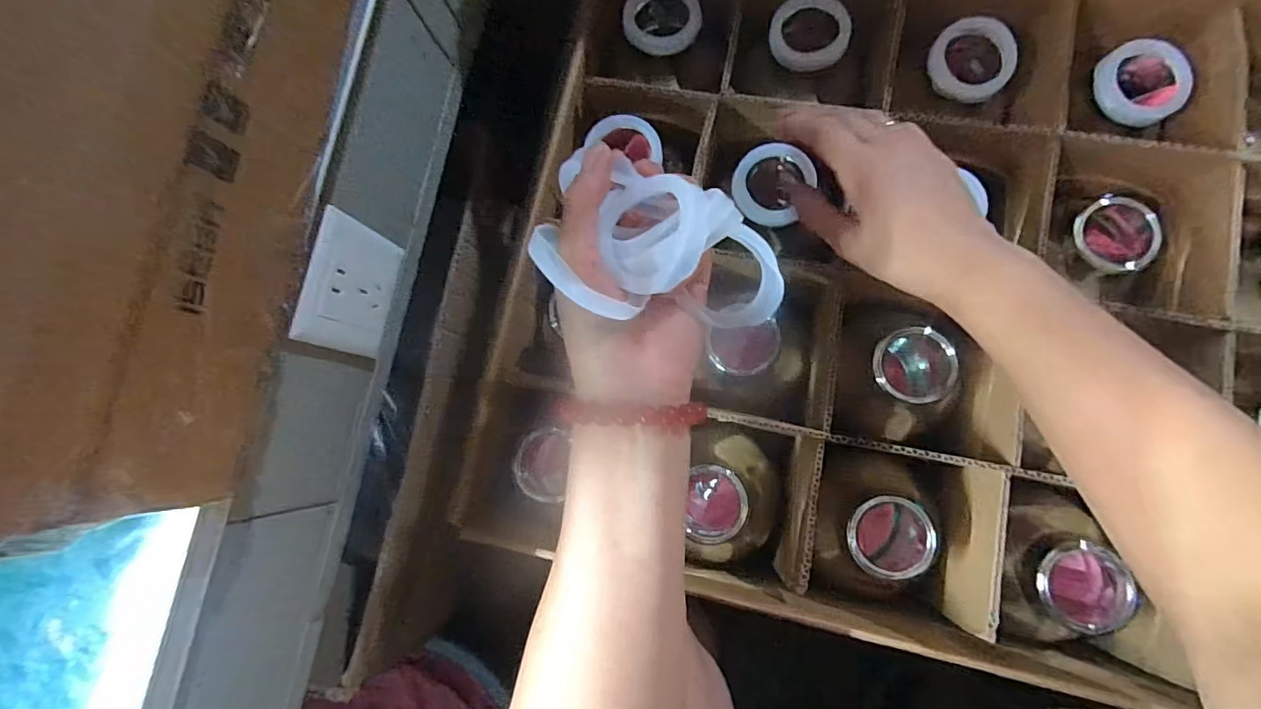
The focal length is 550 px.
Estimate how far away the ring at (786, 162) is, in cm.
38.8
